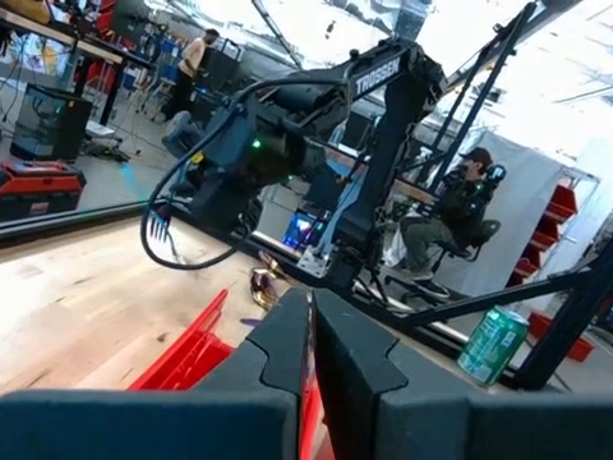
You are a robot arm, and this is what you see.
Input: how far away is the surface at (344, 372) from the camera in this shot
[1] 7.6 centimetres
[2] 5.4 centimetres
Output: 1
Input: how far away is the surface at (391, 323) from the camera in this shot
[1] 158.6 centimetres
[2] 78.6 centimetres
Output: 2
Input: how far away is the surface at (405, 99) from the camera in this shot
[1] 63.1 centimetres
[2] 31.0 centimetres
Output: 1
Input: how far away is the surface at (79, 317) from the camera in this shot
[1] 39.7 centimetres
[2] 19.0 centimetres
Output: 1
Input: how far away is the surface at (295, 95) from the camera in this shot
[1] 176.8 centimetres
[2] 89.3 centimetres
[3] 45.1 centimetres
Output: 3
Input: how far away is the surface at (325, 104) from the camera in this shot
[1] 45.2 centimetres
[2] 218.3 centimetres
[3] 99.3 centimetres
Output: 1
